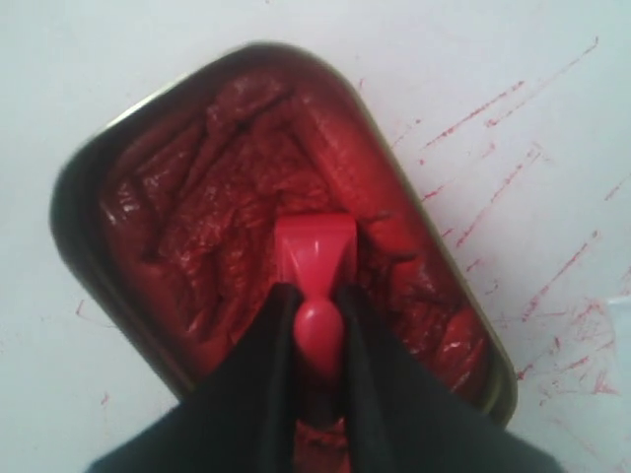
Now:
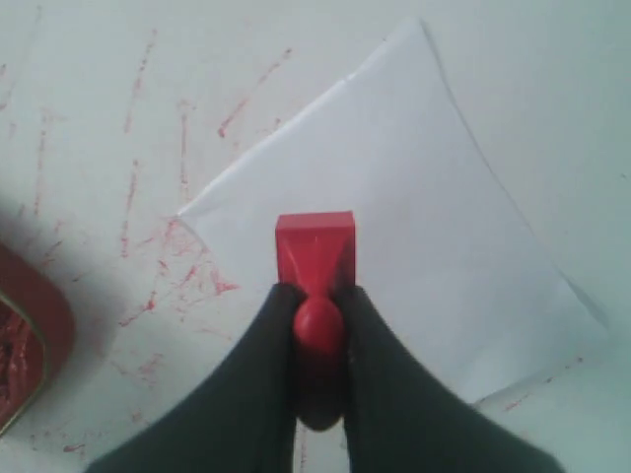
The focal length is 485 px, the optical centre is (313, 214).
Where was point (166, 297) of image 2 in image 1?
[539, 375]
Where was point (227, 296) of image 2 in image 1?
[601, 398]
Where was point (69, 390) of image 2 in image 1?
hidden
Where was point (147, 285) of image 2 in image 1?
[527, 355]
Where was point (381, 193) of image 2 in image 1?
out of view
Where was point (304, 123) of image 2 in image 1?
out of view
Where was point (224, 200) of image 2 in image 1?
out of view
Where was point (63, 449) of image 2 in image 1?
out of view
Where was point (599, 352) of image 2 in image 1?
out of view
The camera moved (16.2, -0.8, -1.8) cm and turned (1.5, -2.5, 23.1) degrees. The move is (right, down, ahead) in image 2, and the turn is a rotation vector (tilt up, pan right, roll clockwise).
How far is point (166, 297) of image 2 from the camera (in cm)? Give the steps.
Match in image 1: (539, 375)
Lens distortion: small
With the camera's turn undone = (539, 375) rotated by (-1.5, 2.5, -23.1) degrees = (616, 284)
Parallax in x = 616 - 166 = 450 px
Pixels from centre = 616 - 313 = 303 px
Depth = (focal length × move right - pixels from centre × move ahead) / parallax = (485 × 16.2 - 303 × (-1.8)) / 450 = (7857 - (-545.4)) / 450 = 8402.4 / 450 = 18.7 cm
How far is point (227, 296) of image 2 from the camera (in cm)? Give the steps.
Match in image 1: (601, 398)
Lens distortion: small
With the camera's turn undone = (601, 398) rotated by (-1.5, 2.5, -23.1) degrees = (686, 281)
Parallax in x = 686 - 227 = 459 px
Pixels from centre = 686 - 313 = 373 px
Depth = (focal length × move right - pixels from centre × move ahead) / parallax = (485 × 16.2 - 373 × (-1.8)) / 459 = (7857 - (-671.4)) / 459 = 8528.4 / 459 = 18.6 cm
